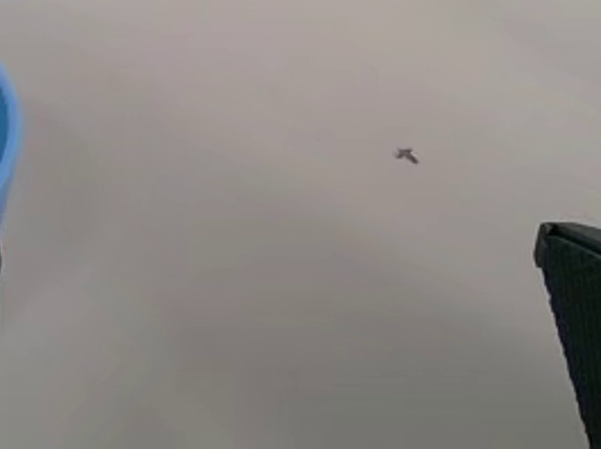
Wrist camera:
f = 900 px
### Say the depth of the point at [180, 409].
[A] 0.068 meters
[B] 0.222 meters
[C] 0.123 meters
B

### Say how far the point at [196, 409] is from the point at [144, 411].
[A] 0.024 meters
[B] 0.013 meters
B

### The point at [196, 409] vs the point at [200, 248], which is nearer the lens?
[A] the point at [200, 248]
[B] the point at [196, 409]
B

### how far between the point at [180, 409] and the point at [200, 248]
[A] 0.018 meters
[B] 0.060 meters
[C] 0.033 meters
B

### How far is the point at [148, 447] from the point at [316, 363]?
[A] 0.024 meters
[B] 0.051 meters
B

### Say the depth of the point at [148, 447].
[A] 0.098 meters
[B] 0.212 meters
B

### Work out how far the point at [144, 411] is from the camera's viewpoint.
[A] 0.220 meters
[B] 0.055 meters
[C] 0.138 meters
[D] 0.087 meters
A

